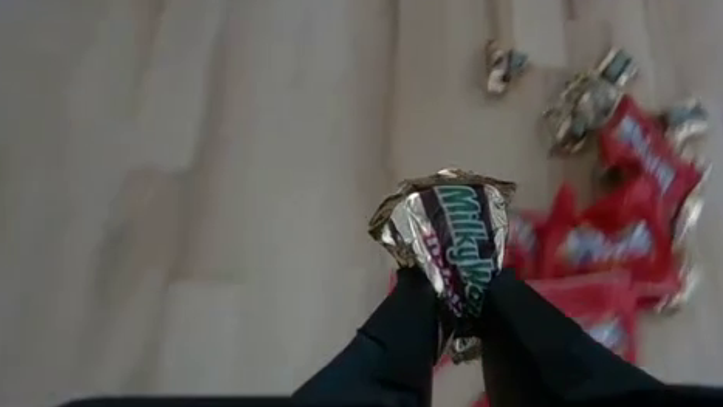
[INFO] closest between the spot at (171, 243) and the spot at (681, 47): spot at (171, 243)
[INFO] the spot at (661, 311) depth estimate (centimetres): 31.1
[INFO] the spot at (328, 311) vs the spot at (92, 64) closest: spot at (328, 311)
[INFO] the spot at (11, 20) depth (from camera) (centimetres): 40.0
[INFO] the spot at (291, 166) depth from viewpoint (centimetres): 35.4
